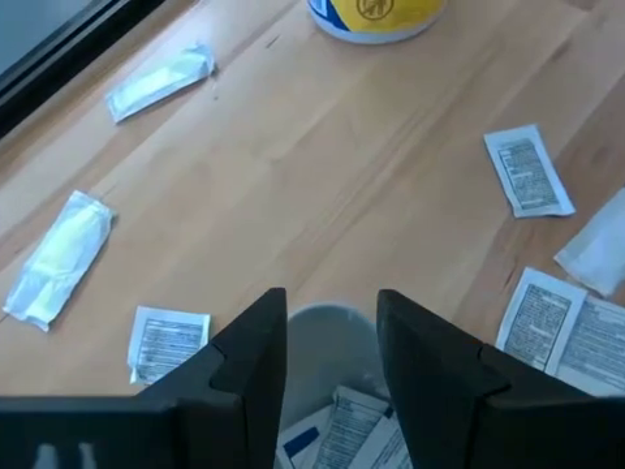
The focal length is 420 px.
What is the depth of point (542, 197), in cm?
25.1
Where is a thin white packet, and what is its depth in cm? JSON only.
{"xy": [152, 85], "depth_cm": 31.6}
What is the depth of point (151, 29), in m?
0.342
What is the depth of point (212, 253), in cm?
26.4
